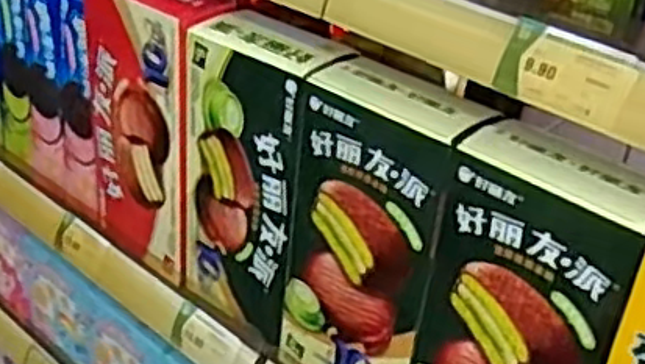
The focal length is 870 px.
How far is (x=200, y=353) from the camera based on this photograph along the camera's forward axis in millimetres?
709

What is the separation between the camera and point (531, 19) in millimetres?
471

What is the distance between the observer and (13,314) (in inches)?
40.24

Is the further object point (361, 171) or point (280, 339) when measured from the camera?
point (280, 339)

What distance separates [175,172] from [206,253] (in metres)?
0.071

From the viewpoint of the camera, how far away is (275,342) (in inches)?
26.16

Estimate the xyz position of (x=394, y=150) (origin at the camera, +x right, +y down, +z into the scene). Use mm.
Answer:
(43, -19, 523)

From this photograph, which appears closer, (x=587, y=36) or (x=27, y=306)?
(x=587, y=36)

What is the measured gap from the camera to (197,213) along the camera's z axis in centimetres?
68.9

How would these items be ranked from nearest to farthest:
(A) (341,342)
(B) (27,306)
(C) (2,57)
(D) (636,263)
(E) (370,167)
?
(D) (636,263) < (E) (370,167) < (A) (341,342) < (C) (2,57) < (B) (27,306)

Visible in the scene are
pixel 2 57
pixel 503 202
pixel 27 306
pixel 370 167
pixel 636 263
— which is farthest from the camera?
pixel 27 306

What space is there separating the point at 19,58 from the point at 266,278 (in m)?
0.338

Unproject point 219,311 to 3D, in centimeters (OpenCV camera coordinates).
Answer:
(-8.6, 10.7, 71.8)

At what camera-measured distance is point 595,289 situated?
1.501ft

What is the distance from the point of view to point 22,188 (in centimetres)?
86.6

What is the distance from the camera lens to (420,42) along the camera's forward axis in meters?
0.544

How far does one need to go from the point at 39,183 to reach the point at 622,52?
0.579 meters

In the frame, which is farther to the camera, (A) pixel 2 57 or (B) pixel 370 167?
(A) pixel 2 57

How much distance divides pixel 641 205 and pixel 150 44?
1.191 ft

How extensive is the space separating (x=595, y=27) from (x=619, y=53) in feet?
0.068

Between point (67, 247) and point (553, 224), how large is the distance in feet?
1.661

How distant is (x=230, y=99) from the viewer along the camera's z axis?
0.618 metres

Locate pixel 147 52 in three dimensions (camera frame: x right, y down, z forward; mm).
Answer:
(-132, -98, 643)
